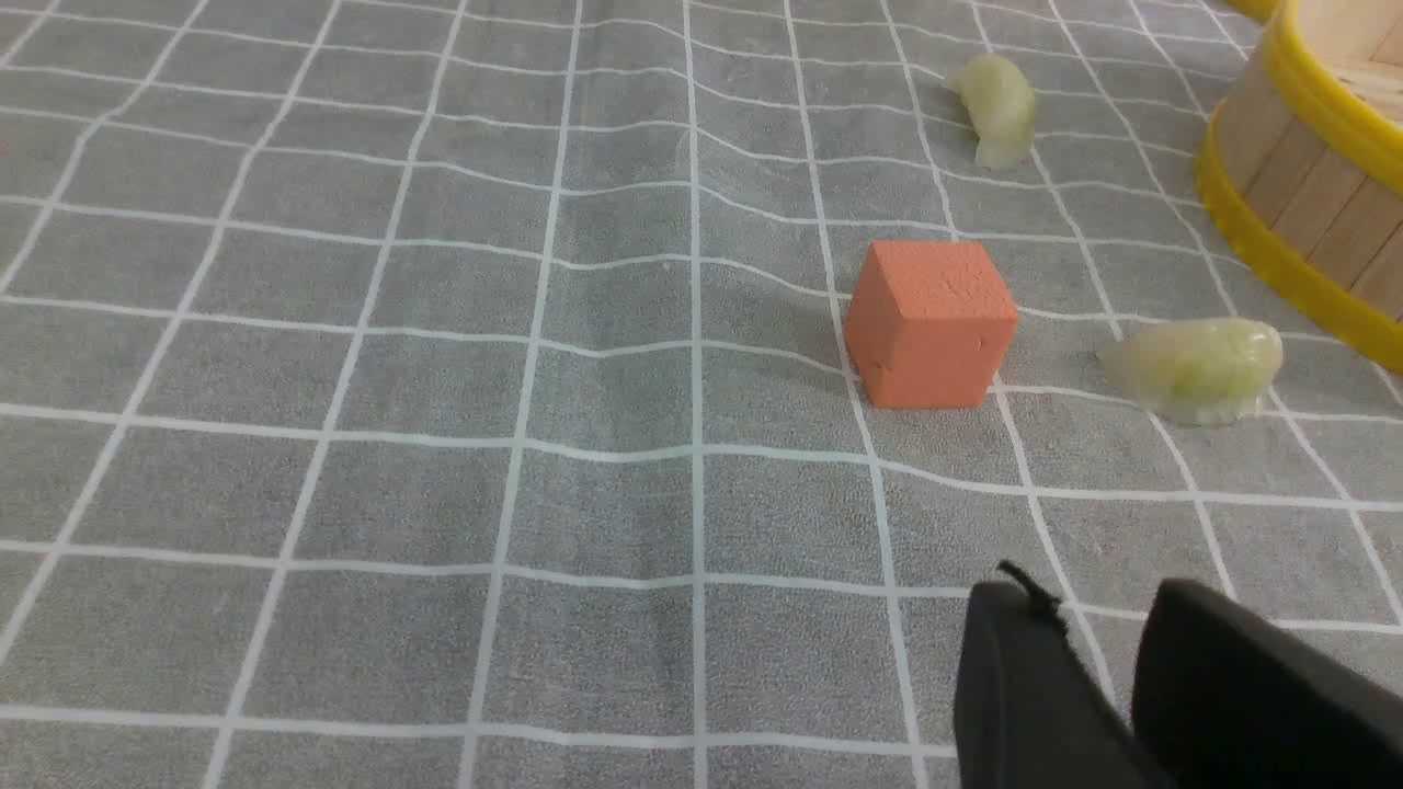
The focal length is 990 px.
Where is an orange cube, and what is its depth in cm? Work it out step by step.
Location: (933, 313)
Edge pixels: (846, 323), (1016, 323)
Apparent size = 1016 - 846 = 170 px
True size ~ 5.0 cm
Distance = focal length * true size / apparent size = 990 * 5.0 / 170 = 29.1 cm
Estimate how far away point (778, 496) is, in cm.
25.7
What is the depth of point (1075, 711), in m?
0.09
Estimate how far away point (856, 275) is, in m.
0.33
